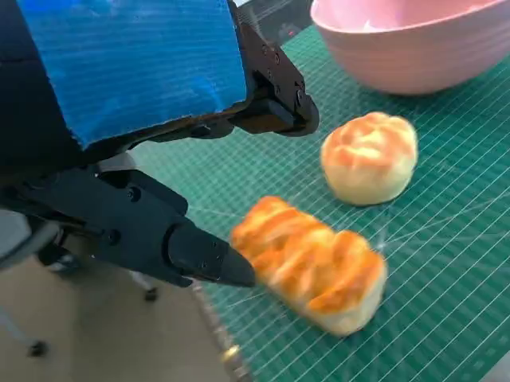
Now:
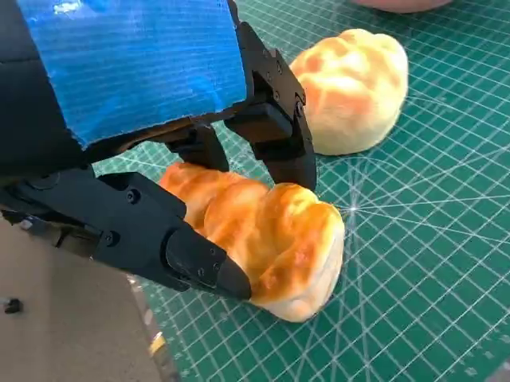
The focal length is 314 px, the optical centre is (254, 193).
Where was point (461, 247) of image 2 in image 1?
[467, 273]
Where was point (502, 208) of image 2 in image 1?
[496, 243]
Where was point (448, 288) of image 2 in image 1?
[460, 303]
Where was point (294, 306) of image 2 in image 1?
[345, 307]
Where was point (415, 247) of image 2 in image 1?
[432, 274]
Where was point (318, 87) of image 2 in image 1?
[350, 155]
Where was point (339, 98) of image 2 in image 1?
[367, 163]
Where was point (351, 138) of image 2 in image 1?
[375, 192]
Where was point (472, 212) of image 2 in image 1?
[474, 247]
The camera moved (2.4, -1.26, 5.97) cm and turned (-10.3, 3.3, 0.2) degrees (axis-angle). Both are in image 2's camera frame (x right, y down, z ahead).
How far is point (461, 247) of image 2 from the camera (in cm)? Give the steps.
In image 1: (467, 273)
Lens distortion: small
Corrected for the turn = (467, 273) rotated by (10.3, -3.3, -0.2) degrees = (436, 212)
Shift in y = 212 − 247 = -35 px
Pixels from centre = 212 − 193 = 19 px
Depth = (focal length × move down − pixels from centre × move ahead) ÷ shift = (314 × (-1.26) − 19 × 5.97) ÷ (-35) = (-395.64 − 113.43) ÷ (-35) = -509.07 ÷ (-35) = 14.5 cm
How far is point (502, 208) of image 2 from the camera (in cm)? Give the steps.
In image 1: (496, 243)
Lens distortion: small
Corrected for the turn = (496, 243) rotated by (10.3, -3.3, -0.2) degrees = (466, 184)
Shift in x = 466 − 502 = -36 px
Pixels from centre = 466 − 254 = 212 px
Depth = (focal length × move right − pixels from centre × move ahead) ÷ shift = (314 × 2.4 − 212 × 5.97) ÷ (-36) = (753.6 − 1265.64) ÷ (-36) = -512.04 ÷ (-36) = 14.2 cm
